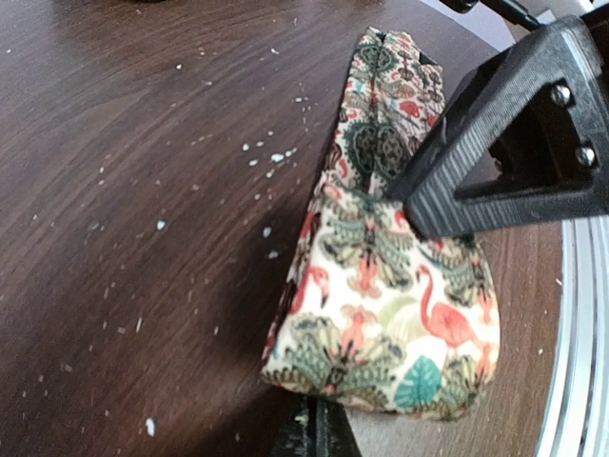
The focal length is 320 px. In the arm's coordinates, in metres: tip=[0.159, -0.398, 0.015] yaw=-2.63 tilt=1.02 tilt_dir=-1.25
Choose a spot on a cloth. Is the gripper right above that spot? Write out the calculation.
Cloth: at (385, 326)
Spot straight below the gripper: (316, 401)
Gap right in the image ≈ 0.005 m
Gap up in the image ≈ 0.015 m
Image right, in the arm's axes = (cos(yaw), sin(yaw)) = (cos(-2.63), sin(-2.63)) = (-0.872, -0.490)
Image up, in the arm's axes = (-sin(yaw), cos(yaw)) = (0.490, -0.872)
Move = gap right × image right + gap up × image up = 0.005 × (-0.872, -0.490) + 0.015 × (0.490, -0.872) = (0.003, -0.016) m
New position = tip + move = (0.159, -0.398) + (0.003, -0.016) = (0.162, -0.414) m
Length of the move = √(0.003² + (-0.016)²) = 0.016 m
Lined up (within 0.02 m)? 0.016 < 0.02, so yes
